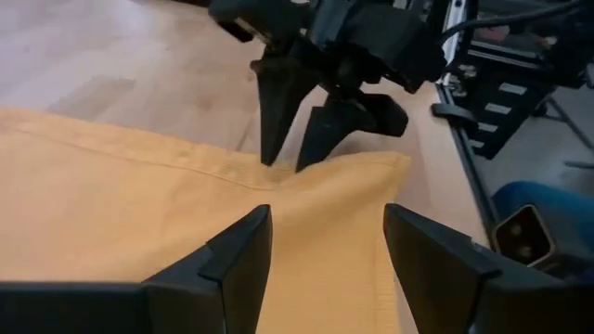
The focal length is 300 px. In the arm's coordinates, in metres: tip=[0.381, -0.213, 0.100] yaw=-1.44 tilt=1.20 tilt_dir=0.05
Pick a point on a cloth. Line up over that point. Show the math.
Cloth: at (292, 206)
Spot straight below the gripper: (283, 329)
Error right in the image ≈ 0.000 m
Error up in the image ≈ 0.079 m
Image right, in the arm's axes = (cos(yaw), sin(yaw)) = (cos(-1.44), sin(-1.44)) = (0.130, -0.991)
Image up, in the arm's axes = (-sin(yaw), cos(yaw)) = (0.991, 0.130)
Move = error right × image right + error up × image up = 0.000 × (0.130, -0.991) + 0.079 × (0.991, 0.130) = (0.078, 0.010) m
New position = tip + move = (0.381, -0.213) + (0.078, 0.010) = (0.459, -0.203) m
Distance to move = √(0.078² + 0.010²) = 0.079 m
Lined up before the move (within 0.02 m)? 0.079 ≥ 0.02, so no
